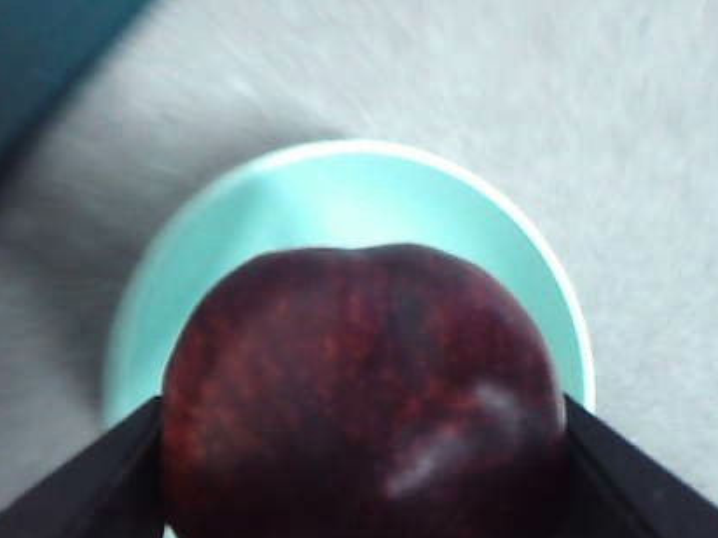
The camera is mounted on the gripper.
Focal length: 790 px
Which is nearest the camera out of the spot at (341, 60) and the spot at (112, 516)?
the spot at (112, 516)
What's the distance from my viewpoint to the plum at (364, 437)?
96 millimetres
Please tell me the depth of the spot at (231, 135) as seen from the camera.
262 millimetres
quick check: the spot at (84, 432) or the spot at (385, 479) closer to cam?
the spot at (385, 479)
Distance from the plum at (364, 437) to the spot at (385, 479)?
5 millimetres
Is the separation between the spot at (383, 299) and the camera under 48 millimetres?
no
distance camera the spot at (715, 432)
273 millimetres
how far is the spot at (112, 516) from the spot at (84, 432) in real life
153 millimetres
